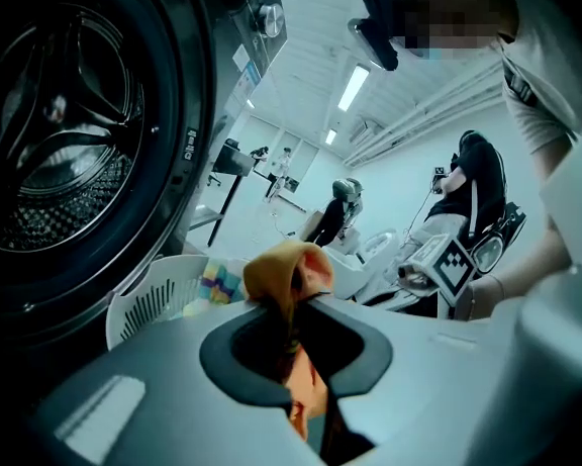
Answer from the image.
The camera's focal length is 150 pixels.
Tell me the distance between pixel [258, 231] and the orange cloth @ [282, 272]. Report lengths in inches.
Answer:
Approximately 84.5 in
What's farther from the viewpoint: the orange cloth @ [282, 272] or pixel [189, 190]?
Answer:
Pixel [189, 190]
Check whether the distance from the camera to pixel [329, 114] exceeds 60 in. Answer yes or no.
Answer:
Yes
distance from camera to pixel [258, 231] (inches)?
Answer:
Approximately 86.2 in
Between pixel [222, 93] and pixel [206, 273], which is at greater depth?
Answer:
Pixel [206, 273]
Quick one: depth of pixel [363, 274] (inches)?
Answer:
Approximately 63.1 in
